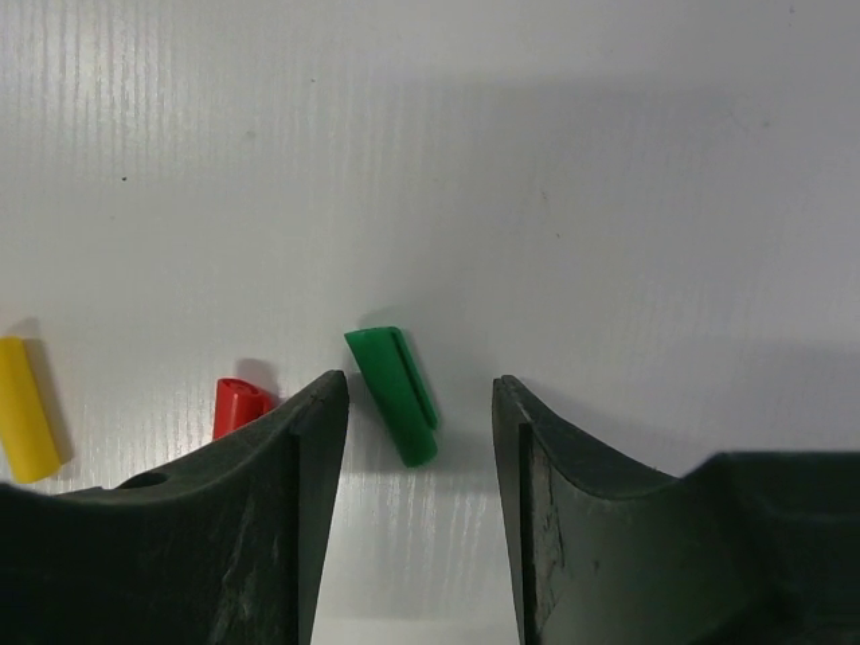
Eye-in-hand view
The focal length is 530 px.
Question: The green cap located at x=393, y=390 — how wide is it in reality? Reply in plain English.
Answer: A grasp on the green cap located at x=393, y=390 requires a jaw opening of about 1.5 centimeters.

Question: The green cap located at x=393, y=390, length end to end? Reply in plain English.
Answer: A ruler laid along the green cap located at x=393, y=390 would read about 4.1 centimeters.

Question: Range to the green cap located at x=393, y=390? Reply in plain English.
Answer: The depth of the green cap located at x=393, y=390 is 14.6 centimeters.

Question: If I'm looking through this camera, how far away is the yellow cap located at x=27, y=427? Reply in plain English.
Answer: Seen from the camera, the yellow cap located at x=27, y=427 lies at a depth of 14.9 centimeters.

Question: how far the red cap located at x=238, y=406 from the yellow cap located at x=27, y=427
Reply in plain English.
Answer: A straight line from the red cap located at x=238, y=406 to the yellow cap located at x=27, y=427 would be 6.3 centimeters long.

